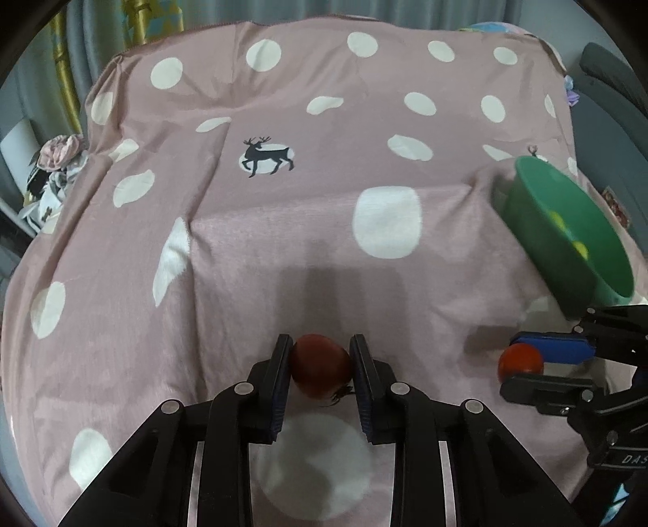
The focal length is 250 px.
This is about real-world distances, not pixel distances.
Q: Measure the spot at <222, 316> to the spot at <464, 117>, straight line.
A: ~56.8 cm
Q: is the spot at <336, 351> behind the spot at <244, 411> depth-wise
Answer yes or no.
A: Yes
Q: Distance between the spot at <521, 301> and the spot at <244, 411> please
A: ~20.9 cm
Q: Find the depth of the spot at <222, 316>.
A: ~16.2 cm
Q: Tell me the distance from the viewpoint to the spot at <438, 187>.
A: ~21.1 cm
Q: Compute the depth of the spot at <272, 205> in camera coordinates.
A: ~18.6 cm
Q: So how far away from us is the spot at <464, 117> in this picture?
A: ~38.6 cm
Q: What is the true 3D distance from the spot at <272, 205> to the spot at <438, 187>?
A: ~15.5 cm
